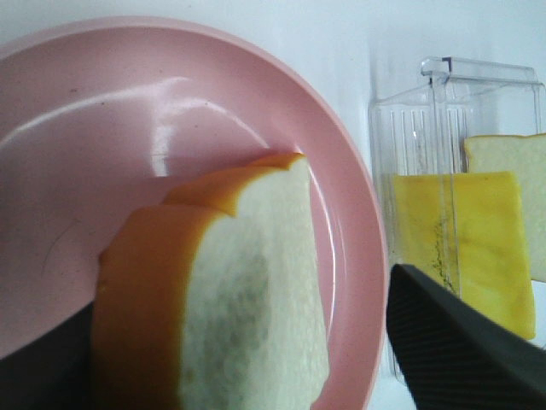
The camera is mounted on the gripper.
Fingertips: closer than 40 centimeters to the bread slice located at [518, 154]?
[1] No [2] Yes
2
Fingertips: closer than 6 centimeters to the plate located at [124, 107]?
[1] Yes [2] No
2
